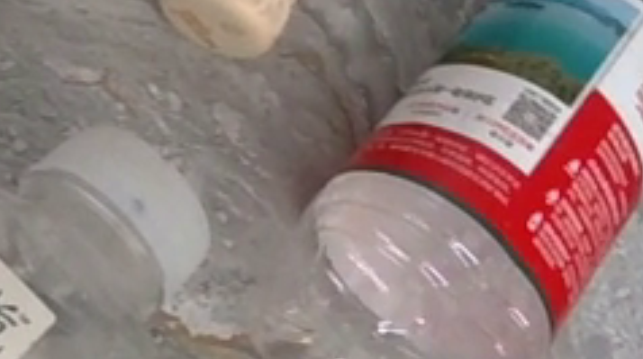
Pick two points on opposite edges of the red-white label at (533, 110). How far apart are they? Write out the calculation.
Actual size ≈ 5.9 cm
Opposite edges: (452, 46), (641, 195)
Size in the image = √((641 − 452)² + (195 − 46)²) = 241 px
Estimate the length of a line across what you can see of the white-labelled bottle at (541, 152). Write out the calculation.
Actual size ≈ 6.1 cm
Opposite edges: (421, 77), (634, 210)
Size in the image = √((634 − 421)² + (210 − 77)²) = 251 px
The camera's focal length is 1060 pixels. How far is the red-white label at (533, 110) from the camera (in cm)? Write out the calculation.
Distance = focal length × actual size ÷ size in the image = 1060 × 5.9 ÷ 241 = 26.0 cm
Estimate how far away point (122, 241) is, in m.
0.211
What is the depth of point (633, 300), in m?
0.330
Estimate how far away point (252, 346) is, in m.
0.266
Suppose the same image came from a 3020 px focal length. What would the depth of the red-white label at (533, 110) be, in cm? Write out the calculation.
Distance = focal length × actual size ÷ size in the image = 3020 × 5.9 ÷ 241 = 73.9 cm
